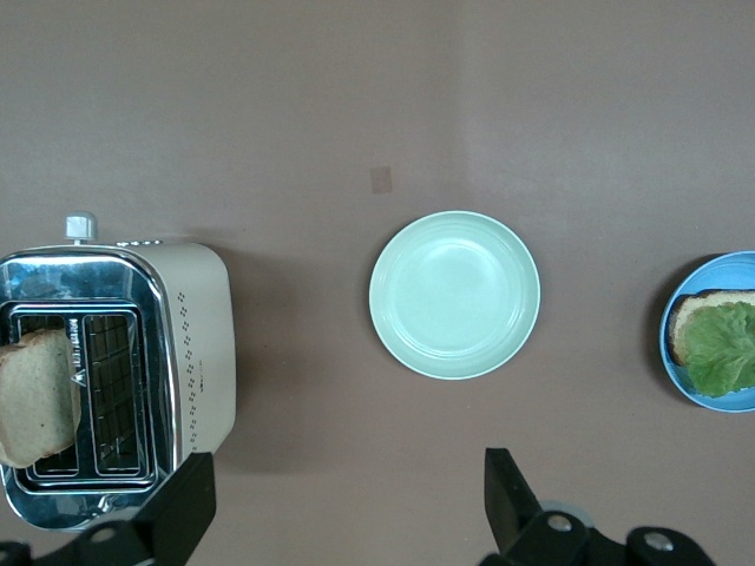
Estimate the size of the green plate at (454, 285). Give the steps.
Actual size ≈ 19.8 cm
Edges: (369, 295), (539, 295)
Size in pixels = 539 - 369 = 170 px
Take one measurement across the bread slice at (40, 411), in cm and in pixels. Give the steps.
Actual size ≈ 10.3 cm
Edges: (40, 330), (40, 458)
Size in pixels = 458 - 330 = 128 px
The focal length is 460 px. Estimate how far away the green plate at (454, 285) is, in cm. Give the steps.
Depth = focal length × actual size / size in pixels = 460 × 19.8 / 170 = 53.6 cm
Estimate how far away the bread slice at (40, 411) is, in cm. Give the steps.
Depth = focal length × actual size / size in pixels = 460 × 10.3 / 128 = 37.0 cm
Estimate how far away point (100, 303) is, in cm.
36.5
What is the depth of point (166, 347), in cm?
37.6
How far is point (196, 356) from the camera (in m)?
0.423
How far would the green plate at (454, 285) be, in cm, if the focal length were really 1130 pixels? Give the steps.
Depth = focal length × actual size / size in pixels = 1130 × 19.8 / 170 = 131.6 cm
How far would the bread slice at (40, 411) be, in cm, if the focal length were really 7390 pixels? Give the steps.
Depth = focal length × actual size / size in pixels = 7390 × 10.3 / 128 = 594.7 cm
